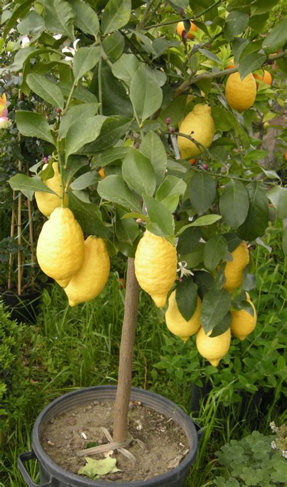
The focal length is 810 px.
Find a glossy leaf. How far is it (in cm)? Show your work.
Location: (145, 94)
Edge pixels: (141, 65), (147, 117)
Size in pixels = √((147 − 141)² + (117 − 65)²) = 52 px
Physical size ≈ 7.8 cm
Distance from the camera = focal length × physical size ÷ size in pixels = 810 × 7.8 ÷ 52 = 121.5 cm
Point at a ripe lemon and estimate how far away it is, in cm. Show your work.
Location: (155, 266)
Edge pixels: (152, 233), (160, 307)
Size in pixels = √((160 − 152)² + (307 − 233)²) = 74 px
Physical size ≈ 10.8 cm
Distance from the camera = focal length × physical size ÷ size in pixels = 810 × 10.8 ÷ 74 = 118.2 cm
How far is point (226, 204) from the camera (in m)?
1.366
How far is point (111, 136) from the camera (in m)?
1.223
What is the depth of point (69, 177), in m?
1.248
